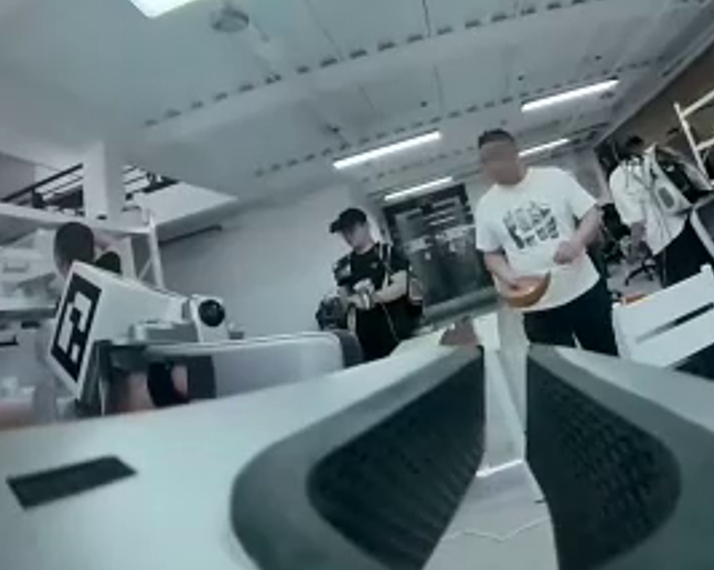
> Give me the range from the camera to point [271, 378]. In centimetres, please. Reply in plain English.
I'd estimate 18 cm.
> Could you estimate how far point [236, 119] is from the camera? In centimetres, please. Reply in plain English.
It's 328 cm away.
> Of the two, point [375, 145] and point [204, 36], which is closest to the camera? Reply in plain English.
Point [204, 36], it seems.
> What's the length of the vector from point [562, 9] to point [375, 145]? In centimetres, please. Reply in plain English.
Straight line: 246 cm.
